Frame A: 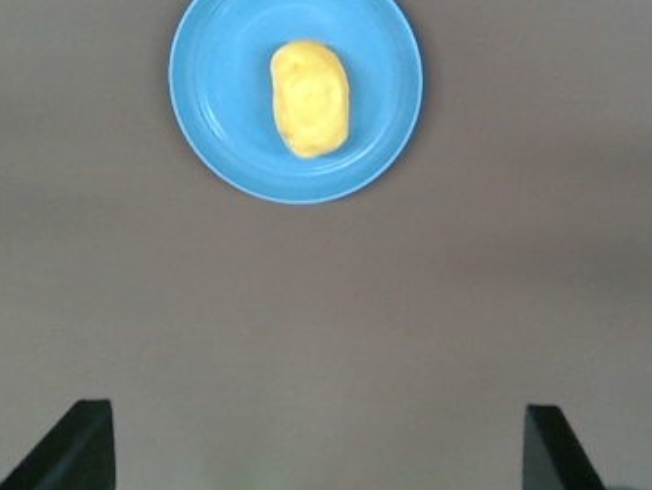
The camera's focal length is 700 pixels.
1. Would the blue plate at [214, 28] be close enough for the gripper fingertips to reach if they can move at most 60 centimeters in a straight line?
yes
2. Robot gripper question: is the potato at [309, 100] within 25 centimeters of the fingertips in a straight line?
no
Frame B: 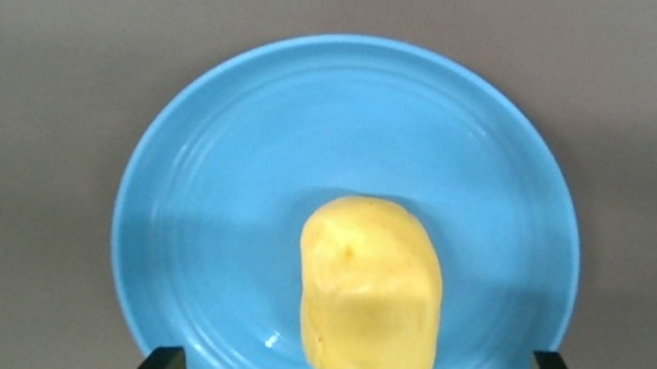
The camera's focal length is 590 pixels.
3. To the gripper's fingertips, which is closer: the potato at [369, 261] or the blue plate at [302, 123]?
potato
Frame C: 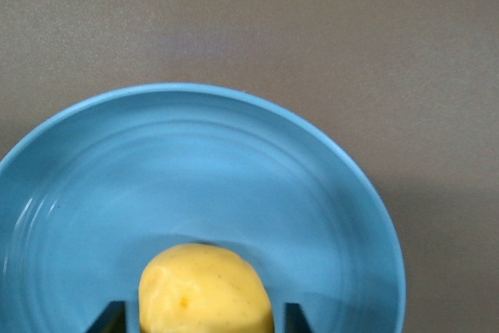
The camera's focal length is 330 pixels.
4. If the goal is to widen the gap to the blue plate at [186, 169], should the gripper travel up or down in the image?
down
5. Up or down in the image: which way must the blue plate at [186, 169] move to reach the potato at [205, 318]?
down
